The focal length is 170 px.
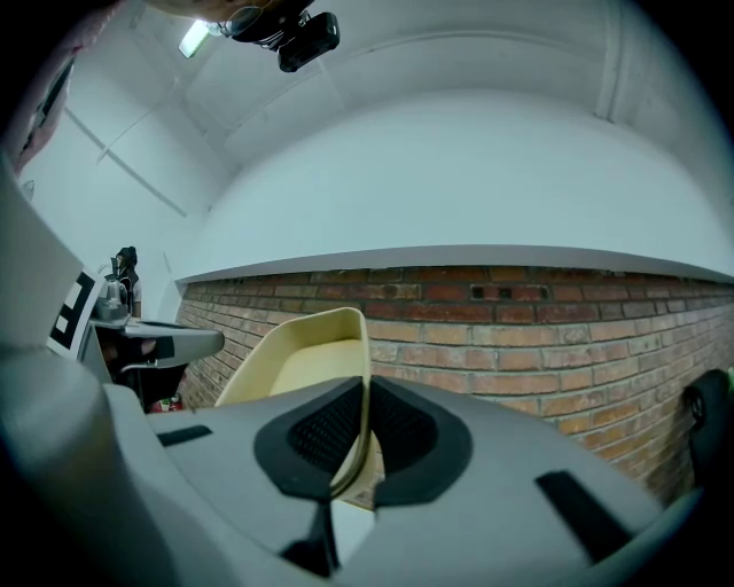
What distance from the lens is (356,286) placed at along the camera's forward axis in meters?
0.54

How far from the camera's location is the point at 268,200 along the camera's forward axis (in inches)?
30.65

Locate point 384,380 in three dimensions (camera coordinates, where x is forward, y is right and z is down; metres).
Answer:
(0.100, 0.011, 0.055)

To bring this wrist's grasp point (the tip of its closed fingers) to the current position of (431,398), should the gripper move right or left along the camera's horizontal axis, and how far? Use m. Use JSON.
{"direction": "right", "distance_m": 0.039}

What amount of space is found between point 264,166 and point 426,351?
1.84 m

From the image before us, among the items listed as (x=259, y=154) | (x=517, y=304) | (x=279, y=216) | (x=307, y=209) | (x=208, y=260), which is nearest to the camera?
(x=517, y=304)

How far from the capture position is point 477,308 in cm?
39.0

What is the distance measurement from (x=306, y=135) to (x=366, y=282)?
158.5cm

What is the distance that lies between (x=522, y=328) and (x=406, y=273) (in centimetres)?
34.0

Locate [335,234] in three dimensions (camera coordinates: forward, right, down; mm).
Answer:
(465, -88, -158)

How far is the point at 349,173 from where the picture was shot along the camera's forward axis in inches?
23.15

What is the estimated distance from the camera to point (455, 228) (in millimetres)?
344

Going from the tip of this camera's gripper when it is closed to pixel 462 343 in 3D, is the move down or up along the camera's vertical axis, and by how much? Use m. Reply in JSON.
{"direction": "down", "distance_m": 0.073}

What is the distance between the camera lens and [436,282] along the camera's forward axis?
1.492 ft

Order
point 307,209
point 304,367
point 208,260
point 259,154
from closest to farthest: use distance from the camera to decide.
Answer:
1. point 304,367
2. point 307,209
3. point 208,260
4. point 259,154

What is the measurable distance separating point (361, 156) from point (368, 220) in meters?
0.42

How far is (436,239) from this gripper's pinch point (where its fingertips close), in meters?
0.33

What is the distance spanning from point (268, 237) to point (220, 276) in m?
0.51

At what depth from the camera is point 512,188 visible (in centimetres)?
33.0

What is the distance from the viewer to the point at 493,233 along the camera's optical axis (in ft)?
1.01

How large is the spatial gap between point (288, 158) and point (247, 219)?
618 millimetres

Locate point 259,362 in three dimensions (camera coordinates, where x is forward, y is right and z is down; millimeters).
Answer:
(149, -107, 72)

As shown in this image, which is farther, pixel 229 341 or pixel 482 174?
pixel 229 341

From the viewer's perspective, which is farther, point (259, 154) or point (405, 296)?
point (259, 154)

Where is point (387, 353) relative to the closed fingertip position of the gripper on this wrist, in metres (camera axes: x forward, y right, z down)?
(0.323, 0.058, 0.109)

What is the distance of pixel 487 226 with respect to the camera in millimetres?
319

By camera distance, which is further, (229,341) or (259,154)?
(259,154)
